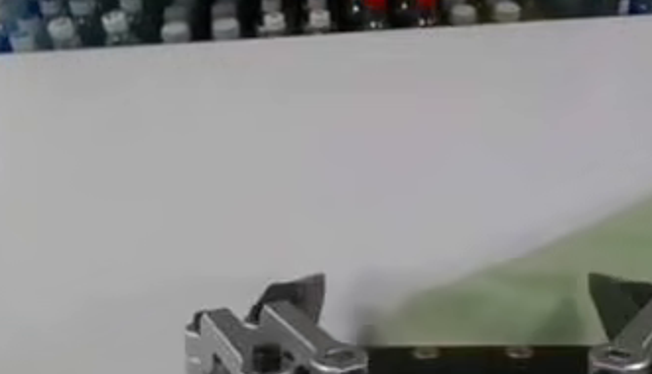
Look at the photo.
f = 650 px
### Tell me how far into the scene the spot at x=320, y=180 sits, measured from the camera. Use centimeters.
30.6 centimeters.

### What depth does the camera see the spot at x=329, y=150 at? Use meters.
0.323 meters.

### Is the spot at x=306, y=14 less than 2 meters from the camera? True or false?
True.

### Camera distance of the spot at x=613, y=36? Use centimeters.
39.5 centimeters.

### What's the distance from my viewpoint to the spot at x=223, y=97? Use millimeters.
370 millimeters.

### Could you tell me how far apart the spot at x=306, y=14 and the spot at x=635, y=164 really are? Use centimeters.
77.3 centimeters.

